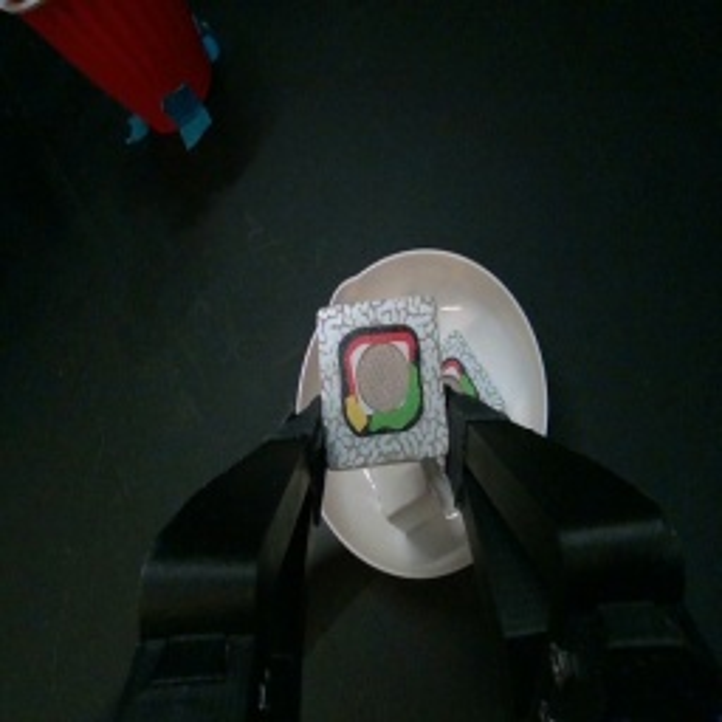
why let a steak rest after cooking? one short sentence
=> Resting helps the meat hold on to its juices when you cut it.
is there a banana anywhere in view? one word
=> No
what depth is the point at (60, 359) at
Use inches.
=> 13.6 inches
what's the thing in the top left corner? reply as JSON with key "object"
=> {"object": "red ribbed cylinder-like item with blue tabs at its lower end"}
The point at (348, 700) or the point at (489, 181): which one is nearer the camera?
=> the point at (348, 700)
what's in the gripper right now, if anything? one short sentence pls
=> It's holding a block with a sushi roll design printed on it.
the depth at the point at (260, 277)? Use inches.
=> 12.5 inches
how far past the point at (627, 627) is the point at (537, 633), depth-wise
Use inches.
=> 1.2 inches
